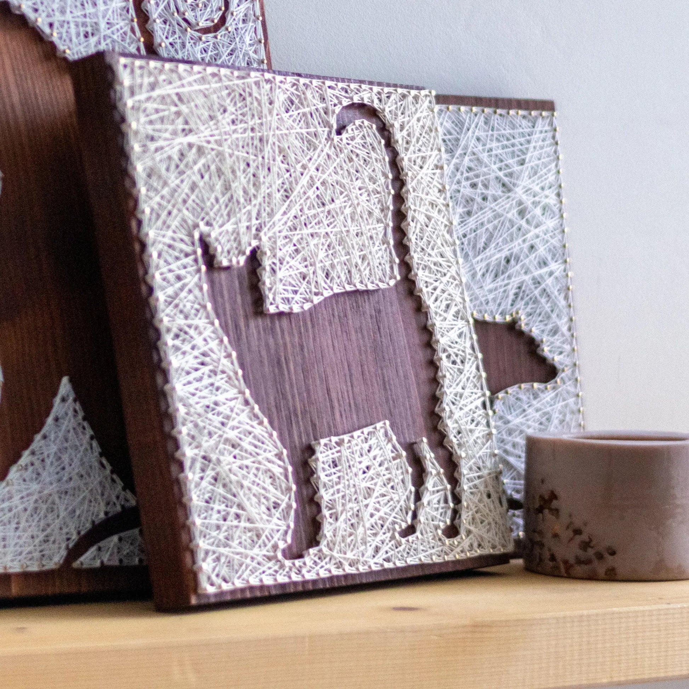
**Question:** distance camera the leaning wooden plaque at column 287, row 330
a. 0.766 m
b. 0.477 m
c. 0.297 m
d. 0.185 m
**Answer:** b.

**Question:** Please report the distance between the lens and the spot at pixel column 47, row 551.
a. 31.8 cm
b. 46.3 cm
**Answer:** b.

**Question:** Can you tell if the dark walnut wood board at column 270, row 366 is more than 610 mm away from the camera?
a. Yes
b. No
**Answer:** b.

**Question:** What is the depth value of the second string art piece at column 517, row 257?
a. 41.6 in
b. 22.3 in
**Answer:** b.

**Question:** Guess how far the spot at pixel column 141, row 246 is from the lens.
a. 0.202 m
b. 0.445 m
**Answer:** b.

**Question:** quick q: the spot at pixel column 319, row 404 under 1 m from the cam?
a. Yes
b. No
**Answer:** a.

